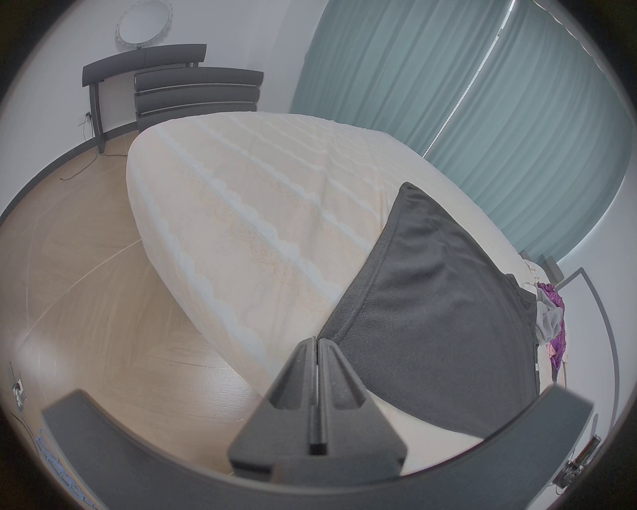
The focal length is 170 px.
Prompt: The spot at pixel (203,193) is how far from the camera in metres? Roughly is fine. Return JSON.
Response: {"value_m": 0.16}

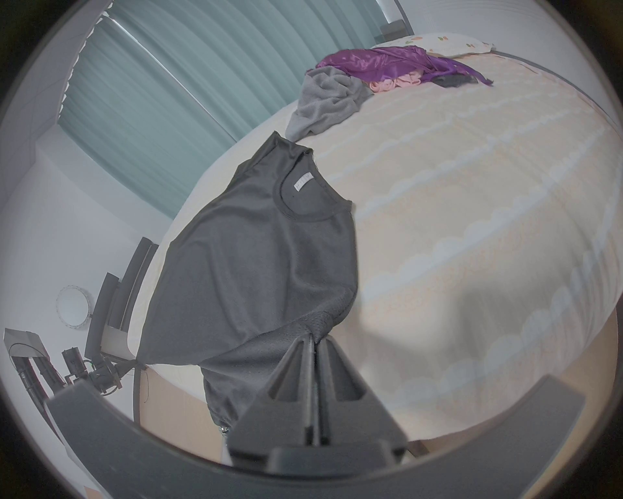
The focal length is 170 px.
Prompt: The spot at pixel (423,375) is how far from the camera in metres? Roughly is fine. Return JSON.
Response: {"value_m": 0.07}

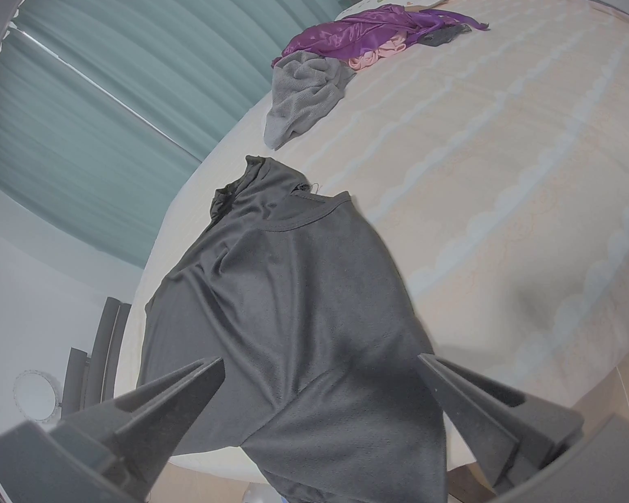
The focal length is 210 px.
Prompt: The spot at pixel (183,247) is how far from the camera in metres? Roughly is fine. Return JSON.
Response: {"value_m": 0.52}

